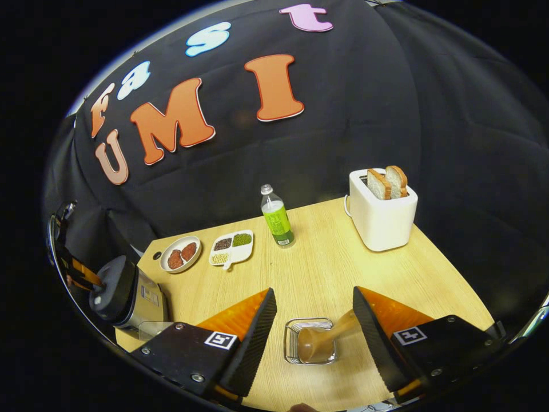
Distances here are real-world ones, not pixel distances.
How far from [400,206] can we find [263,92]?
54.7 centimetres

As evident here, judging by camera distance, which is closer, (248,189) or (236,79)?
(236,79)

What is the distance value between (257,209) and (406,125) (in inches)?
28.18

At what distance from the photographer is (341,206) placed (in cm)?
62.5

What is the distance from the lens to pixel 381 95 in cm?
45.5

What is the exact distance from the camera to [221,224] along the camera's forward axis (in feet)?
2.600

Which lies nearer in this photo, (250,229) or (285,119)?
(285,119)

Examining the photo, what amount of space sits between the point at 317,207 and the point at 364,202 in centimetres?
30.6

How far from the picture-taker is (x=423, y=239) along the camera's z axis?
14.12 inches

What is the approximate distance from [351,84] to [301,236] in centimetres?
60.7

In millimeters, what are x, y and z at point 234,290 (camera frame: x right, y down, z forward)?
(-115, 246, 424)

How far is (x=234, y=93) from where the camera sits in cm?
49.0

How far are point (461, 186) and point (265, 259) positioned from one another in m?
0.738

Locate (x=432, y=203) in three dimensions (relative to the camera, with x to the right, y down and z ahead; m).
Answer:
(0.658, -0.018, 0.563)

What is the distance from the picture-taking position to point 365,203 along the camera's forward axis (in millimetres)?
364

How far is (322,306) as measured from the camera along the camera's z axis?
1.030ft

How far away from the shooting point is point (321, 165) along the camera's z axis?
631 mm

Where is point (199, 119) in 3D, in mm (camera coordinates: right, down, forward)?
(-275, -334, 537)

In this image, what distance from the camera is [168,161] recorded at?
2.047ft

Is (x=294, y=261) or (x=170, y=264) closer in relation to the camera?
(x=294, y=261)

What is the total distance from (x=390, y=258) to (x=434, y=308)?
0.605 feet
